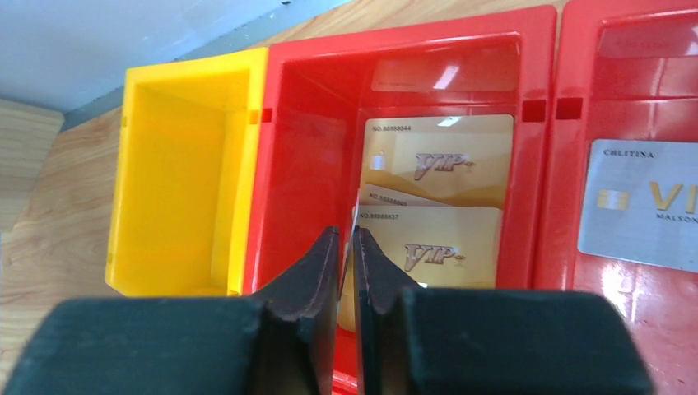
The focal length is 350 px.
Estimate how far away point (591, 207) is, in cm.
16.4
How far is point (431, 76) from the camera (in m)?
0.163
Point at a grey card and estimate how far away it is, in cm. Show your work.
Position in the image: (638, 206)
Edges: (637, 261), (642, 140)
Span in the image = sqrt((642 - 637)**2 + (261 - 140)**2) = 121 px
Real span ~ 5.4 cm
Distance from the camera = focal length * real span / span in the image = 350 * 5.4 / 121 = 15.6 cm
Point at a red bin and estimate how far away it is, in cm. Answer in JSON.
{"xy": [304, 156], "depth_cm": 18.7}
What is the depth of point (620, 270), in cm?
15.9
